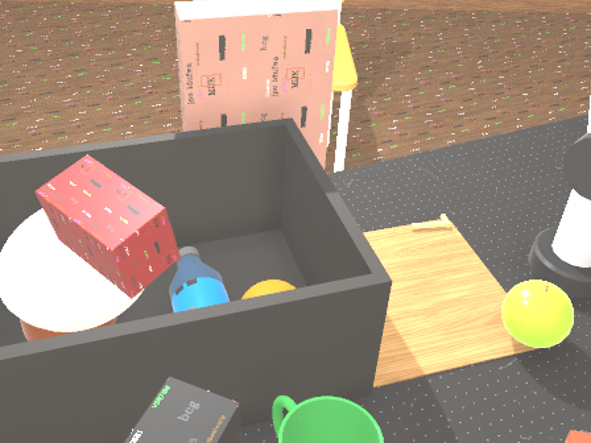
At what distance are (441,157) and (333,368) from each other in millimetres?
524

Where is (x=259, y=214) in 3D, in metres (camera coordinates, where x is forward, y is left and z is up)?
(0.911, 0.048, 0.010)

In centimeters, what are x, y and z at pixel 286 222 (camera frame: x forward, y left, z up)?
(90.1, 1.1, -0.1)

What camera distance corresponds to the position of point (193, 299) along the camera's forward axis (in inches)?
29.33

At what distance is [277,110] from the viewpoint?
847 mm

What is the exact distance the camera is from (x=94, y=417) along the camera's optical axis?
61.8 centimetres

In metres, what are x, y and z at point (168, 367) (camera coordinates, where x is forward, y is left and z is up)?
(0.607, 0.113, -0.129)

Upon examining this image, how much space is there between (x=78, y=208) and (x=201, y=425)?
0.26 metres

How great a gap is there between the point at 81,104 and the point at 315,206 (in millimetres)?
2060

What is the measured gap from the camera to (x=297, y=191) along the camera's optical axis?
0.83 m

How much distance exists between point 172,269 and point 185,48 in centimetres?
27.9

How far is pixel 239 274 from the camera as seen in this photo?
86.6cm

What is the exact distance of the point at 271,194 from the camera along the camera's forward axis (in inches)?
35.29

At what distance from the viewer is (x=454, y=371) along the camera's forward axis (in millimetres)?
768

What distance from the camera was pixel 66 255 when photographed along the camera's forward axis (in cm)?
77.8

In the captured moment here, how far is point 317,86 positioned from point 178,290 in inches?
11.83

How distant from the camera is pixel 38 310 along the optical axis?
2.378ft
